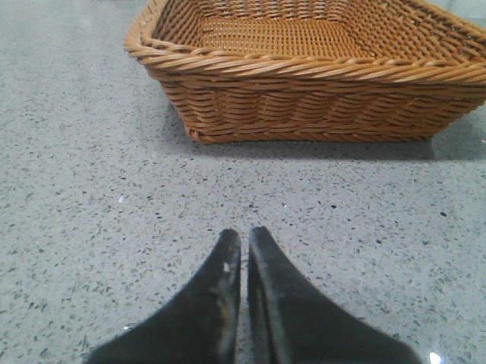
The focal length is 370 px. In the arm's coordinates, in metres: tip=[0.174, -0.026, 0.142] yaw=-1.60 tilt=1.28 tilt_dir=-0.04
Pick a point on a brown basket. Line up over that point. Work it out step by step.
Brown basket: at (319, 84)
Where the gripper would land: (231, 338)
Error right in the picture ≈ 0.040 m
Error up in the picture ≈ 0.114 m
Picture right, in the arm's axes = (cos(yaw), sin(yaw)) = (cos(-1.60), sin(-1.60)) = (-0.029, -1.000)
Picture up, in the arm's axes = (-sin(yaw), cos(yaw)) = (1.000, -0.029)
Move = error right * picture right + error up * picture up = 0.040 * (-0.029, -1.000) + 0.114 * (1.000, -0.029) = (0.113, -0.043) m
Goal = tip + move = (0.174, -0.026) + (0.113, -0.043) = (0.287, -0.069) m
Length of the move = sqrt(0.113^2 + (-0.043)^2) = 0.121 m
Lined up to begin with (within 0.02 m)? 0.121 >= 0.02, so no
